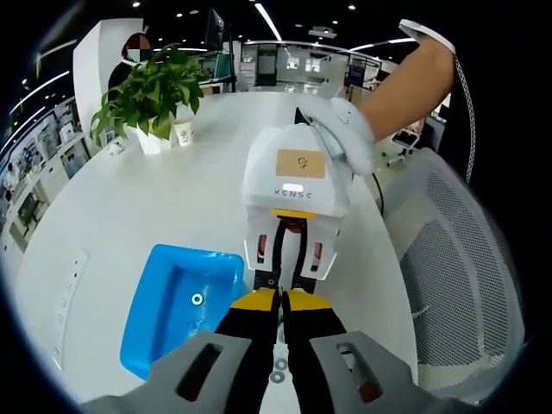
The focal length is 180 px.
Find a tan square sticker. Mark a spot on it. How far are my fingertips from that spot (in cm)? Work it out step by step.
Where the fingertips would meet: pixel (284, 293), depth ≈ 11.6 cm
Tan square sticker: pixel (296, 163), depth ≈ 9.4 cm
Ahead = object depth − fingertip depth = 9.4 − 11.6 = -2.2 cm
Right of the fingertips ≈ 0.5 cm
Down from the fingertips ≈ -8.2 cm
Distance = √(ahead² + right² + down²) = √((-2.2)² + 0.5² + (-8.2)²) = 8.5 cm
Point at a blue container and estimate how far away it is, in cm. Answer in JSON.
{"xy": [188, 286], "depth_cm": 20.3}
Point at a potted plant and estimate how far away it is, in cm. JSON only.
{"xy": [142, 103], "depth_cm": 32.2}
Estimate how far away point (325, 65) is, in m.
4.03
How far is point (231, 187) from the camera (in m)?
0.36
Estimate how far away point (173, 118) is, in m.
0.40
